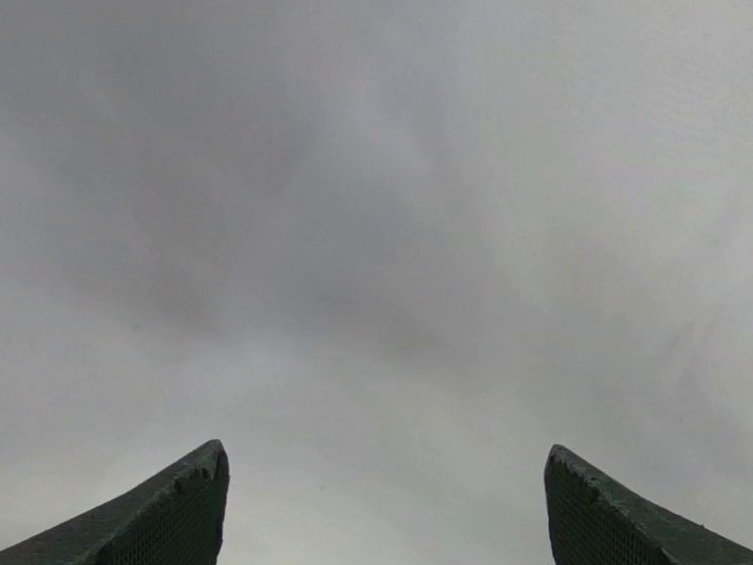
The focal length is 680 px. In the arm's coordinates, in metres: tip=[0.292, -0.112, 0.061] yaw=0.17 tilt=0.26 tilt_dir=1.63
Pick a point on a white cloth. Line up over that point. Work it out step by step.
White cloth: pixel (394, 240)
Going straight down, the gripper lands at: (381, 338)
Error right in the picture ≈ 0.003 m
Error up in the picture ≈ 0.031 m
Picture right, in the arm's axes = (cos(yaw), sin(yaw)) = (cos(0.17), sin(0.17)) = (0.986, 0.169)
Picture up, in the arm's axes = (-sin(yaw), cos(yaw)) = (-0.169, 0.986)
Move = error right × picture right + error up × picture up = 0.003 × (0.986, 0.169) + 0.031 × (-0.169, 0.986) = (-0.002, 0.031) m
Goal = tip + move = (0.292, -0.112) + (-0.002, 0.031) = (0.290, -0.081) m
Length of the move = √((-0.002)² + 0.031²) = 0.031 m
Lined up already (within 0.02 m)? 0.031 ≥ 0.02, so no
